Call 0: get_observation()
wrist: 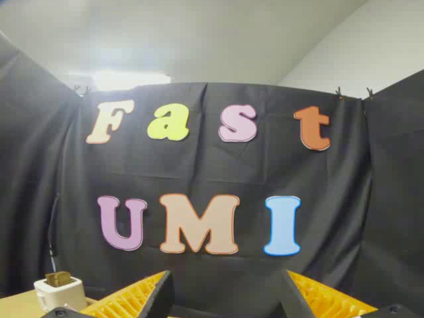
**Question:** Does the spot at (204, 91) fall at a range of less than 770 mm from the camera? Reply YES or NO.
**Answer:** NO

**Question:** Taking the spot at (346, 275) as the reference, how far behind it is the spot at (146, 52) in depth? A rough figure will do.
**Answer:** 1364 mm

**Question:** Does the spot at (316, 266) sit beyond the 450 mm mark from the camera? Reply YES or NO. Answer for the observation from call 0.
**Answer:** YES

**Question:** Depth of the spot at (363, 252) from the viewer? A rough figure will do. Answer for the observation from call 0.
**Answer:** 768 mm

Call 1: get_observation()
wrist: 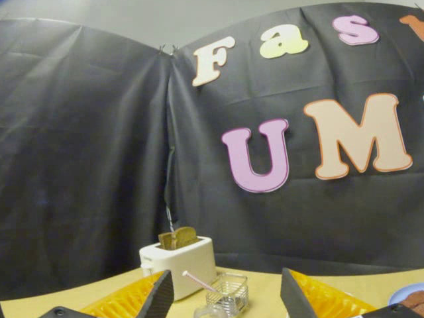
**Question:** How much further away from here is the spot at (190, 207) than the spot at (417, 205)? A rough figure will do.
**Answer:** 688 mm

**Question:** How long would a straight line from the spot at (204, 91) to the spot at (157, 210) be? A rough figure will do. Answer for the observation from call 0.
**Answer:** 816 mm

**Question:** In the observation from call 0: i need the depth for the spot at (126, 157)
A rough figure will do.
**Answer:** 1140 mm

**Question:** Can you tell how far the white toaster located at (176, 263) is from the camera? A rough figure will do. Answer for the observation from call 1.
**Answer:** 503 mm

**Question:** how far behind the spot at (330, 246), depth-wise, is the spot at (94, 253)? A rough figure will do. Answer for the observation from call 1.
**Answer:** 195 mm

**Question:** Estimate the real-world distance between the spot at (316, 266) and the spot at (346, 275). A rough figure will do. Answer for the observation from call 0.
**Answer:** 194 mm

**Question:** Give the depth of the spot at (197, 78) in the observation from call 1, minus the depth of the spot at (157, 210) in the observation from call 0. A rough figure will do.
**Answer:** 216 mm

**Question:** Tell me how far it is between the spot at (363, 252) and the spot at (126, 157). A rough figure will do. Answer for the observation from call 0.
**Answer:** 1369 mm

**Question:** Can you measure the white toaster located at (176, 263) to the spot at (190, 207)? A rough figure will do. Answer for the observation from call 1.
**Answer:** 643 mm

